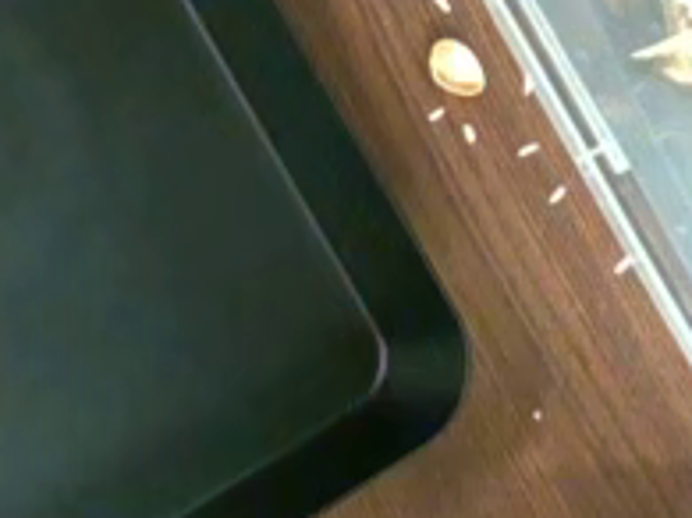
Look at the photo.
1. The spot at pixel (182, 122) — depth? A rough figure will do. Tell me briefly.
Maybe 0.34 meters.
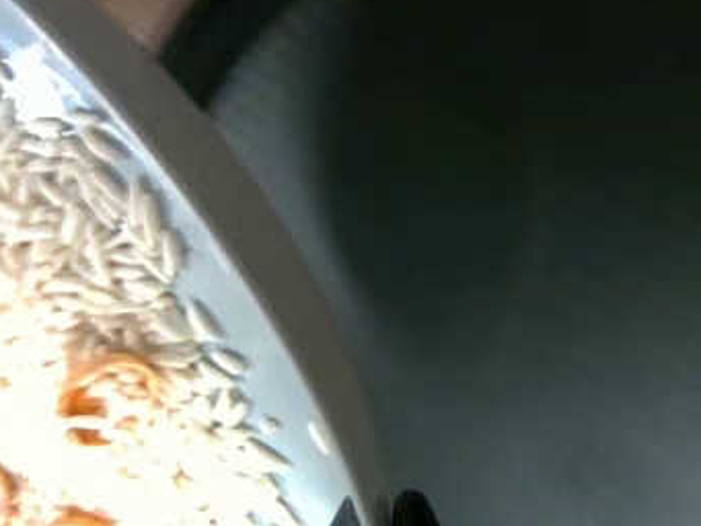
2. The spot at pixel (194, 79) — depth? A rough figure will do. Tell me briefly.
Maybe 0.21 meters.
